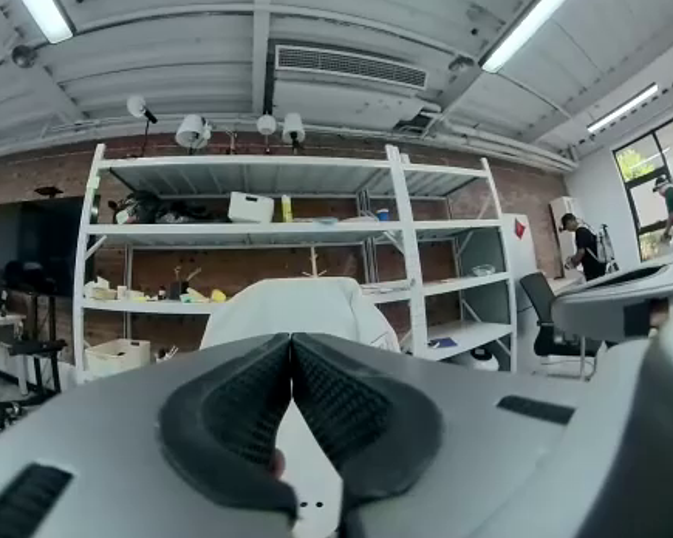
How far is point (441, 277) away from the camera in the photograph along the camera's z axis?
7.556 feet

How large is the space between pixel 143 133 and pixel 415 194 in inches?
105.83

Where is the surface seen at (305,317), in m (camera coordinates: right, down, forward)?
(-0.069, 0.114, 0.541)

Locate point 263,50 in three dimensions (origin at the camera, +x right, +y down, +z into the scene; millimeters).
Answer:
(-428, -1458, 1082)

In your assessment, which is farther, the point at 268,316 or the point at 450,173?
the point at 450,173

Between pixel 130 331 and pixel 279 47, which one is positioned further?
pixel 130 331

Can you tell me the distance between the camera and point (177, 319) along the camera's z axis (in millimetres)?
1541

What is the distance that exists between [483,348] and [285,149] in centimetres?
241.1

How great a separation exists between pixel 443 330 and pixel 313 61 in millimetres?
2363

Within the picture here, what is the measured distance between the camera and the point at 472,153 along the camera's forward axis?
2.672m

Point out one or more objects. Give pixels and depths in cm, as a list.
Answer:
- white jacket (296, 305): 53.9 cm

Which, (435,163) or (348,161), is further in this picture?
(435,163)

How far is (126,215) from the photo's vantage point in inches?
37.60

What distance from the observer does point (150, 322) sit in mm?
1468

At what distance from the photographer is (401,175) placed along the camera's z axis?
4.823ft

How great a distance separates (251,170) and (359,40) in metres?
1.348

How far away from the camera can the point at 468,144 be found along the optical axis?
7.676 feet

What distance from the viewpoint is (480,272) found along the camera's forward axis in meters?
1.783
